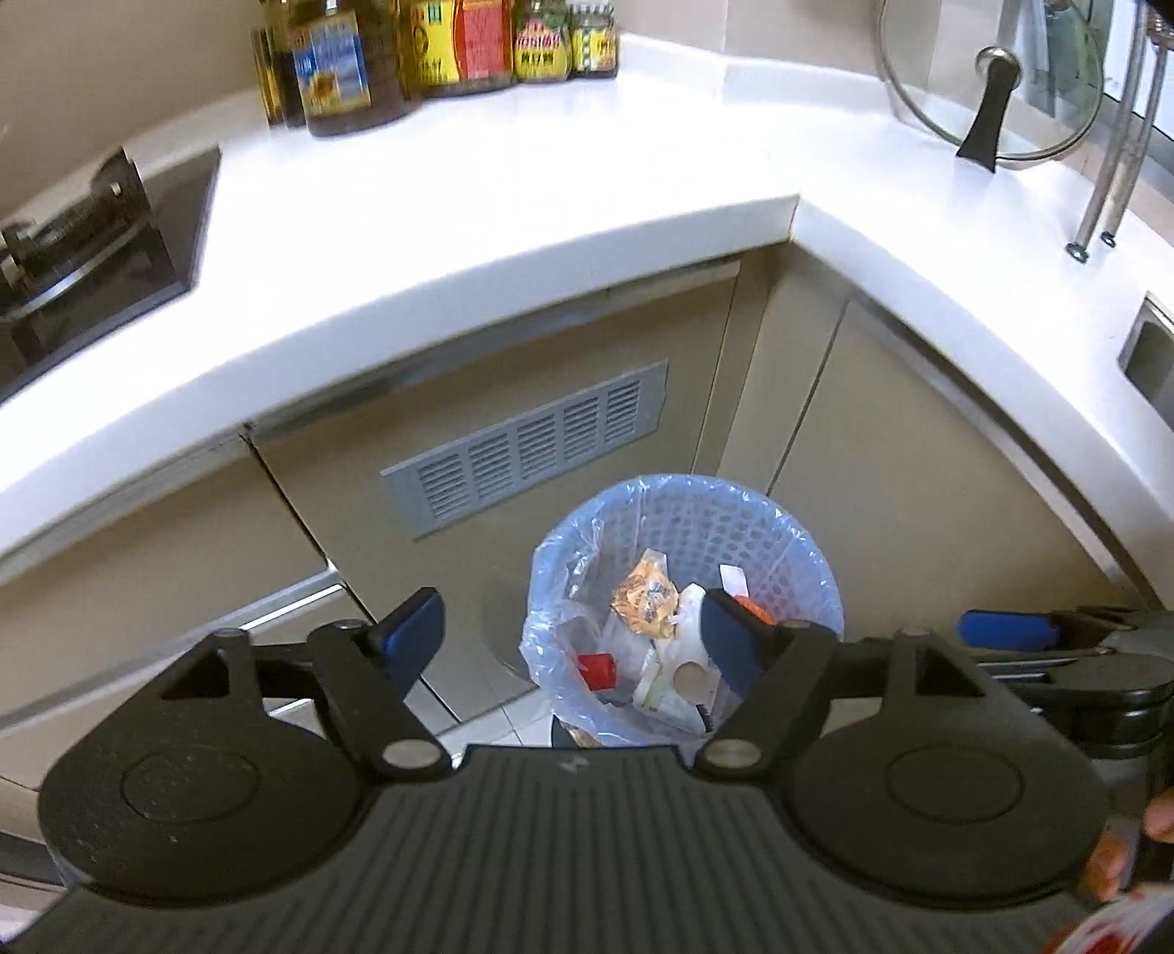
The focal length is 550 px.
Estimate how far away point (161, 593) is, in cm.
29.2
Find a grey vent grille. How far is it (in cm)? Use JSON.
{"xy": [499, 461], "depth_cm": 39.2}
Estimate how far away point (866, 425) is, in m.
0.37
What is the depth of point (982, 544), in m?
0.29
